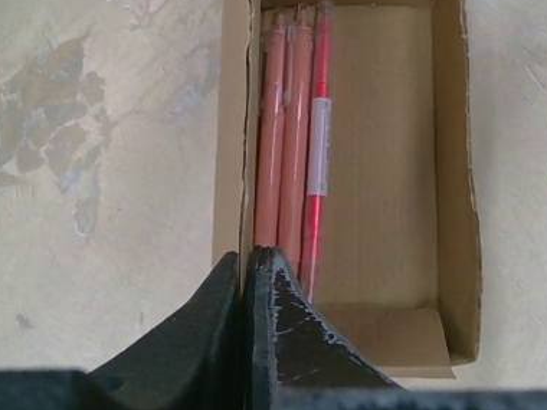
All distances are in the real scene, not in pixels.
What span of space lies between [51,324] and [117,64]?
0.144 metres

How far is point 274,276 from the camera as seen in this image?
123 millimetres

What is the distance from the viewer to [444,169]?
0.951ft

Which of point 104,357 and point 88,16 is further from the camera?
point 88,16

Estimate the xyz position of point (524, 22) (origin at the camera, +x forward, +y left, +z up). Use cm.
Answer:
(31.1, -13.1, 9.5)

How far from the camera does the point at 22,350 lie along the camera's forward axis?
0.321 meters

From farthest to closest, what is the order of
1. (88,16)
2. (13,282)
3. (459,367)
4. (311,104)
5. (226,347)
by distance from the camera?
(88,16)
(13,282)
(311,104)
(459,367)
(226,347)

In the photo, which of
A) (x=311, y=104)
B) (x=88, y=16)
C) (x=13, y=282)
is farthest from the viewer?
(x=88, y=16)

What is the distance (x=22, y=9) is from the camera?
36.5 centimetres

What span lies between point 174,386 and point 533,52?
29.3 cm

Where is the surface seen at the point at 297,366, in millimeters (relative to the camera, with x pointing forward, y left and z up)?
(82, -3, -21)

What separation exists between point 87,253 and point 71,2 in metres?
0.151

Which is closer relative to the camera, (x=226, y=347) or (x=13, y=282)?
(x=226, y=347)

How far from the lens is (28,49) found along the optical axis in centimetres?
35.8

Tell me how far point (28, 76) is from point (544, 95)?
0.927 feet

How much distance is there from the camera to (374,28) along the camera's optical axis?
0.312 meters

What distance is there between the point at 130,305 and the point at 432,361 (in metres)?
0.150

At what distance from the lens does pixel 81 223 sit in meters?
0.330

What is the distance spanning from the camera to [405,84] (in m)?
0.307

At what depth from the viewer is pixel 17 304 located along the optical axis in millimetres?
326

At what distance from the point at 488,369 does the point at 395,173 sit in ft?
0.324

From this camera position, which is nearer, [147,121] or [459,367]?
[459,367]

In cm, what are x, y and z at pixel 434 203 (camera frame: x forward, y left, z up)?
(29.5, -7.7, 0.1)
